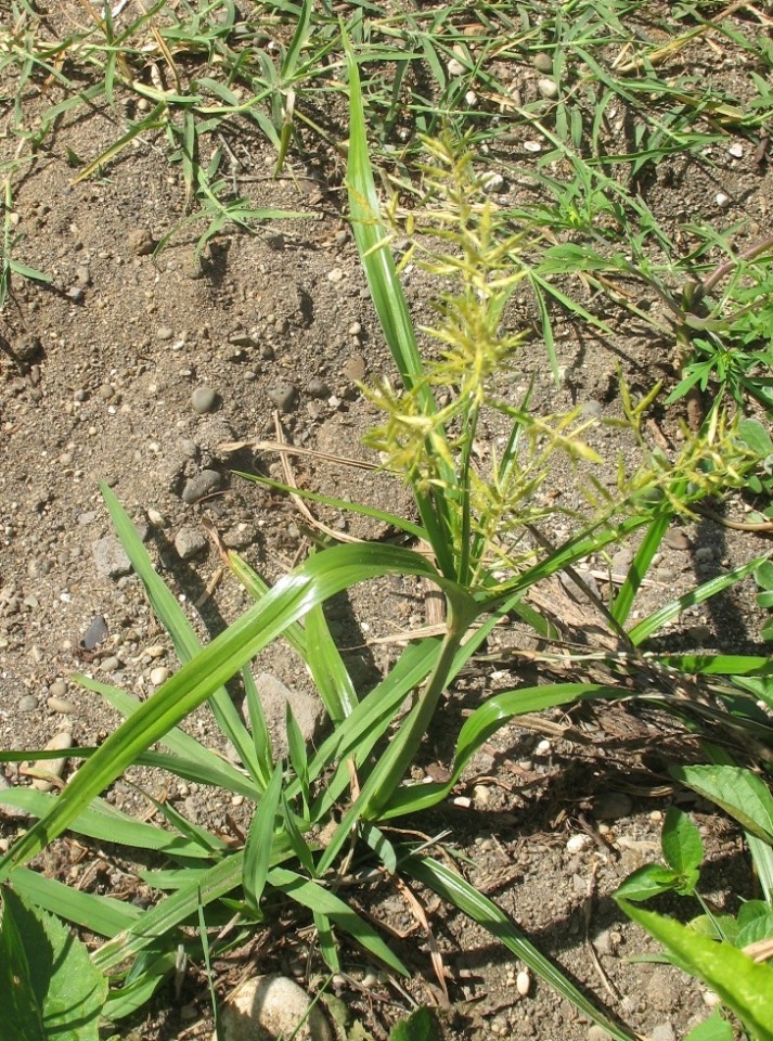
Operator: Estimate the camera's range to the spot at pixel column 236, row 269. Measure in centimetres.
Robot: 62.6
Operator: The serrated leaf located at column 681, row 843 — depth (centimetres)?
Robot: 52.6
Operator: Which is closer to where the photo was taken from, the gray rock located at column 279, row 709 or the yellow nutsedge plant located at column 473, row 394?
Robot: yellow nutsedge plant
